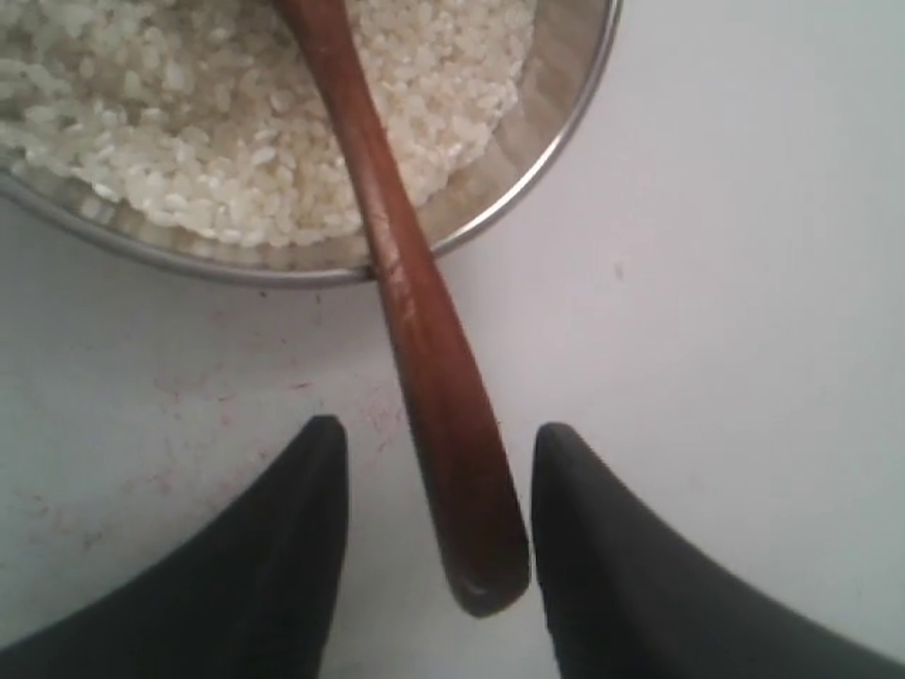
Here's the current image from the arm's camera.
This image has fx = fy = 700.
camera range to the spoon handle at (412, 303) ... 11.5 cm
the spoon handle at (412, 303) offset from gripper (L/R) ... 0.6 cm left
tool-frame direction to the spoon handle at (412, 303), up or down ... up
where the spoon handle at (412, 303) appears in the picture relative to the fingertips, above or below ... above
